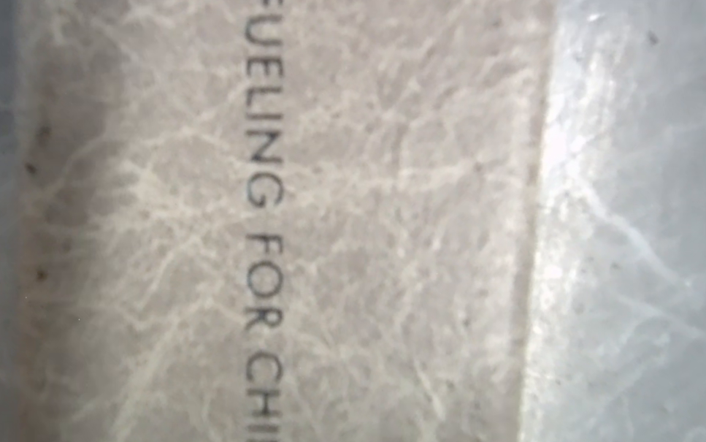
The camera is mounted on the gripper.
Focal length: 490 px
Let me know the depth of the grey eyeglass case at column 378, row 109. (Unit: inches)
2.5

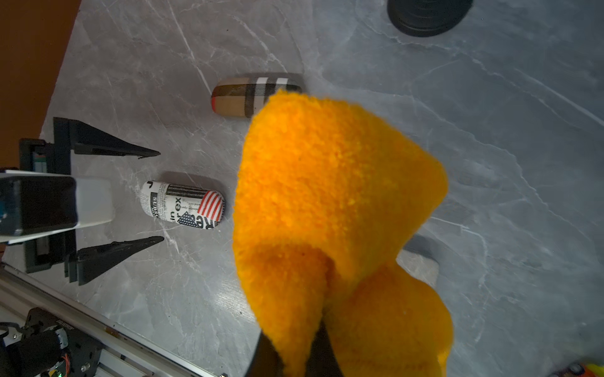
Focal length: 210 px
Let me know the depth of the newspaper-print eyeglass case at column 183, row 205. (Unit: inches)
13.5

